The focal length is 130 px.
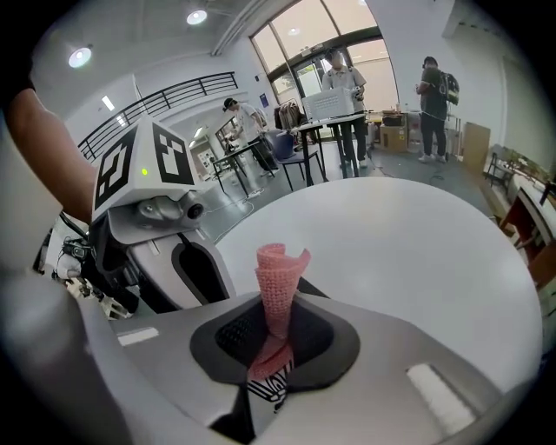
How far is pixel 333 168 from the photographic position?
1985mm

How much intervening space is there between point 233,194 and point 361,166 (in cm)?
244.5

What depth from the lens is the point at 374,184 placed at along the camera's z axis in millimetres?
205

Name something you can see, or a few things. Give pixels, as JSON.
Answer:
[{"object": "cloth", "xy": [281, 278]}]

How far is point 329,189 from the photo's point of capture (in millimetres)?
239

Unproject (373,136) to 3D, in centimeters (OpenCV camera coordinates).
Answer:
(198.6, -185.8, 207.2)

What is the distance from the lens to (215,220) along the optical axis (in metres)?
2.09

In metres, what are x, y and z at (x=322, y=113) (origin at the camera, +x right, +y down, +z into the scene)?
(0.438, -1.099, 1.015)

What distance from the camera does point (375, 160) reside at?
1.75 m

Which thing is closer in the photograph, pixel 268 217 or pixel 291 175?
pixel 268 217

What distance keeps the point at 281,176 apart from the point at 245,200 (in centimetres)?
85.8

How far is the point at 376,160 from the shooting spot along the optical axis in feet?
5.68

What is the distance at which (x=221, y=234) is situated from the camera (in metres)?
1.69

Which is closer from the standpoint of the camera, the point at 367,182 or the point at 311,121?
the point at 367,182

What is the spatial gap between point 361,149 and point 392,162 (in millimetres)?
551

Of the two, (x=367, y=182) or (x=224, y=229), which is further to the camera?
(x=224, y=229)

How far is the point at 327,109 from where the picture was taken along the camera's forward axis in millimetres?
958

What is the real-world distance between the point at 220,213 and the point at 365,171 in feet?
7.89
